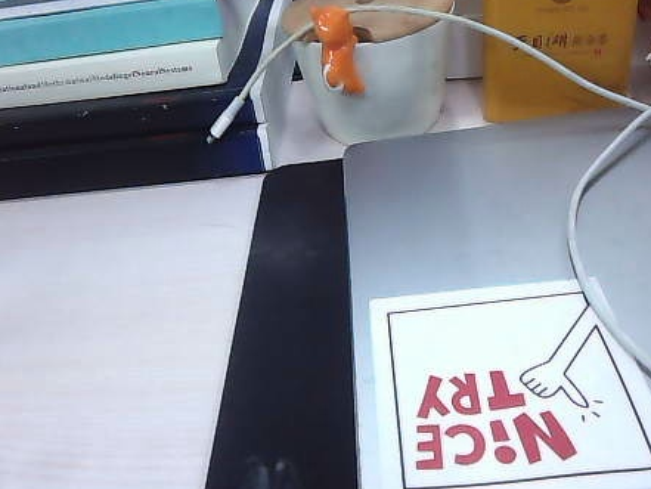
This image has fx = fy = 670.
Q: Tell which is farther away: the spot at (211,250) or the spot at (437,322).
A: The spot at (211,250) is further away.
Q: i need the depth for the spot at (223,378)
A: Maybe 292 mm.
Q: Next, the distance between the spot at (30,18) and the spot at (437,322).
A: Approximately 316 mm.
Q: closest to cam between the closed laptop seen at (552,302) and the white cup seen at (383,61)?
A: The closed laptop is closer to the camera.
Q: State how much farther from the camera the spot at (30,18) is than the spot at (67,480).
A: It's 148 mm farther away.
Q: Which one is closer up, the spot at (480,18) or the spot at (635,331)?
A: The spot at (635,331) is closer to the camera.
